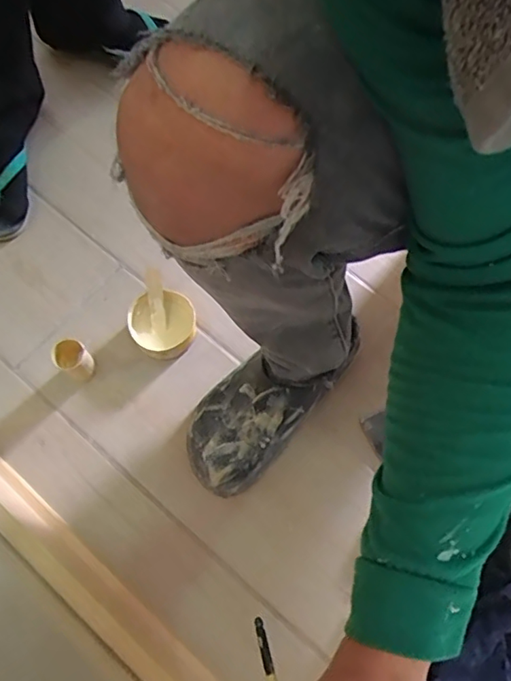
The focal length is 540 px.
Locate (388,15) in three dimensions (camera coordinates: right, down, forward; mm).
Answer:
(51, -126, 209)

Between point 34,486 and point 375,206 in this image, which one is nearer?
point 375,206

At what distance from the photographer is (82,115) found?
0.888 m

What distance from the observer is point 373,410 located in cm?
69.7

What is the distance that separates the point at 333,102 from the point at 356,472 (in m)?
0.516

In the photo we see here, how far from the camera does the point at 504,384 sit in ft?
1.027

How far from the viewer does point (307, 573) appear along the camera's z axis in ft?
2.084

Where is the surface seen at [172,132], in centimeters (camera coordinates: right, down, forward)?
(-3.9, -9.8, 25.4)

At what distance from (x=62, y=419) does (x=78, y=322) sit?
0.423 feet

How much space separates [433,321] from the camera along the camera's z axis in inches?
12.99

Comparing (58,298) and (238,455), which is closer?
(238,455)

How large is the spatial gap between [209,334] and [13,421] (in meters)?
0.267

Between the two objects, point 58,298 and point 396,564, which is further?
point 58,298

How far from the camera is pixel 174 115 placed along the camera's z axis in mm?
250

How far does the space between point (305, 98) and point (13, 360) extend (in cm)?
57.2

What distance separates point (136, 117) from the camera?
0.263m

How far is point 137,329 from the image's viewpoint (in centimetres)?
69.2

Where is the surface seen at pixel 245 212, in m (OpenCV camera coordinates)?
(-0.005, -0.068, 0.287)

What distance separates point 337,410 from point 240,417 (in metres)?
0.136

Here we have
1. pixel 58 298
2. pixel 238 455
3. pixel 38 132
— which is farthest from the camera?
pixel 38 132

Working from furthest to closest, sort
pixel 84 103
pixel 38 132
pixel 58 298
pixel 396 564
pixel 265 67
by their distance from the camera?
pixel 84 103, pixel 38 132, pixel 58 298, pixel 396 564, pixel 265 67

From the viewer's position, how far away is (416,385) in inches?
13.02

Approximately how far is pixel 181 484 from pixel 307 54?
533 mm
